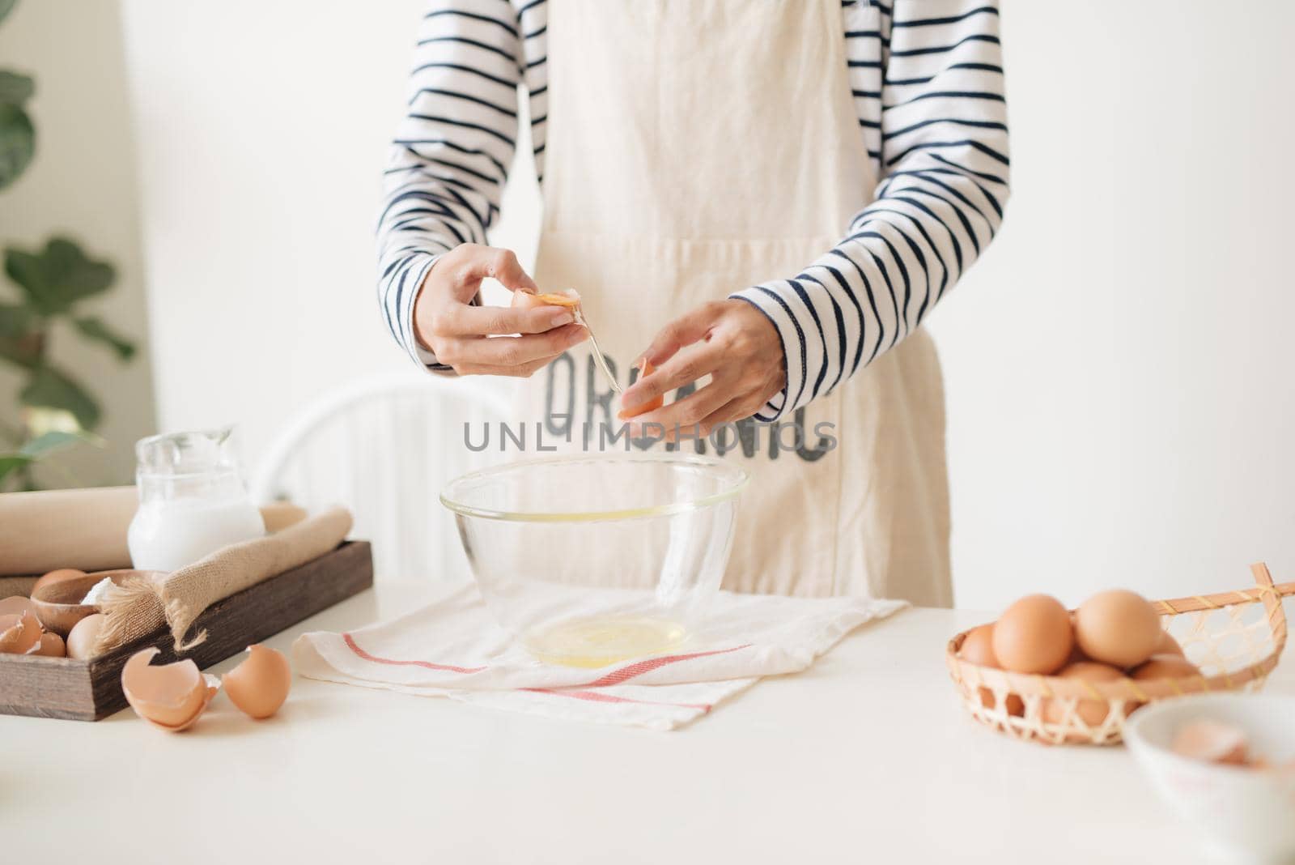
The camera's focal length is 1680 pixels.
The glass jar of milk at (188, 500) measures 4 in across.
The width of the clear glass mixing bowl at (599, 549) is 7 in.
